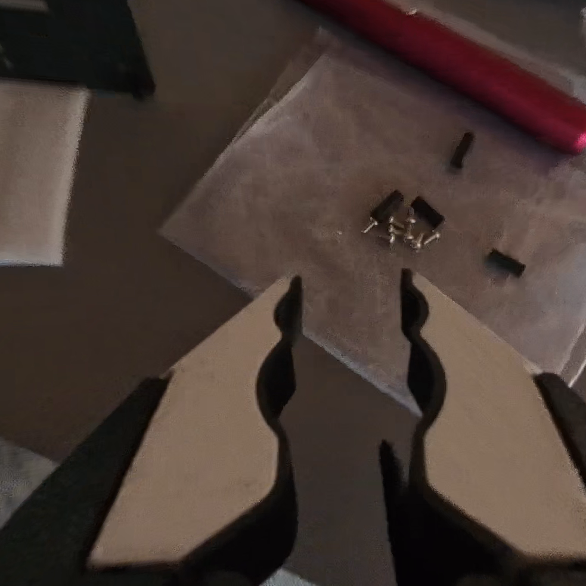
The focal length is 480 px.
which of point [539, 345] and point [17, 349] does the camera see from farther away
point [17, 349]
Depth to the red screwdriver located at [436, 51], please. In centimetres, please. Just the number.
21.3
In this photo, does point [325, 354] lie less than 10 centimetres from the point the shot was taken from?
no
Hey, which is nearer the camera, point [540, 87] or point [434, 408]?
point [434, 408]
Give me the depth of point [530, 545]. In centimetres, please. Just the number.
5.8
Range to point [205, 348]? In centimetres, please. Just the number.
10.5
